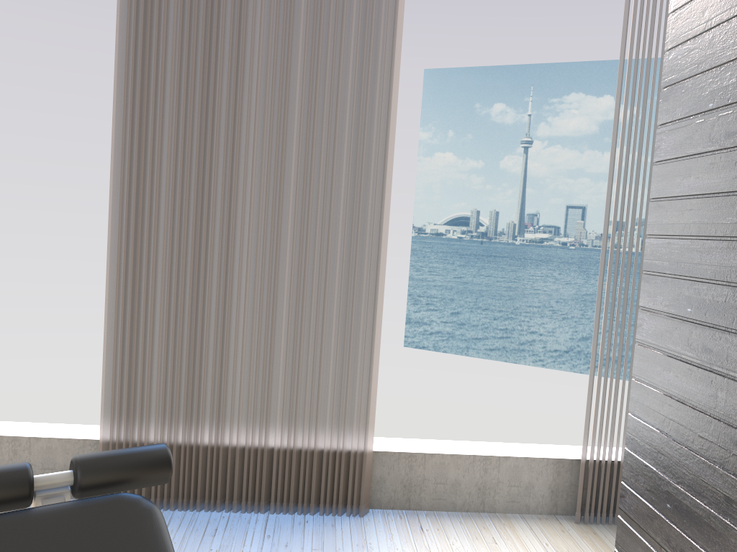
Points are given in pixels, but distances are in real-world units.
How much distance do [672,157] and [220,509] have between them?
219 cm

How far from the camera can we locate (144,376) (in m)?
2.60

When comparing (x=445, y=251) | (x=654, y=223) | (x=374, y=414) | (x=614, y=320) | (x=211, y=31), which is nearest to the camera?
(x=654, y=223)

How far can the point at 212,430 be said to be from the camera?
8.67 feet

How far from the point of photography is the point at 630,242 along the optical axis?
107 inches

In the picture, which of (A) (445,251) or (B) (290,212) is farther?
(A) (445,251)

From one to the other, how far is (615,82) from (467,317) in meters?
13.1

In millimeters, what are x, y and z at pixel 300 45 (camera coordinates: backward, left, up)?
(-2541, 271, 918)

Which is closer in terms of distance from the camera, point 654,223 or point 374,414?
point 654,223

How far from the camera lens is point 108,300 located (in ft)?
8.40

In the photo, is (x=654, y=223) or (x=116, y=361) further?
(x=116, y=361)

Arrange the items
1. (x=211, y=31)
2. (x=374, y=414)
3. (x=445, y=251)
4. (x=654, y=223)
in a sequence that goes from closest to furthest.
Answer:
(x=654, y=223)
(x=211, y=31)
(x=374, y=414)
(x=445, y=251)

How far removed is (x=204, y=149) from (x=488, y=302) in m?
30.5

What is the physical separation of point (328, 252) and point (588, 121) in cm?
3008

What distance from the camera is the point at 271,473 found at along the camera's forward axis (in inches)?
106

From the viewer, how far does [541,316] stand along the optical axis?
31127mm

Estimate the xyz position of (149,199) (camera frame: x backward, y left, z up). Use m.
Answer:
(-2.54, 0.87, 0.31)

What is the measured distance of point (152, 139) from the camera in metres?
2.53

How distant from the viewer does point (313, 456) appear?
2706 millimetres

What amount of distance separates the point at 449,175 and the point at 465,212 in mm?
2093

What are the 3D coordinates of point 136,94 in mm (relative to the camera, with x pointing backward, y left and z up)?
(-2525, 918, 719)

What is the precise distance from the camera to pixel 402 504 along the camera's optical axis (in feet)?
9.19

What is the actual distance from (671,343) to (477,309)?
30857 mm
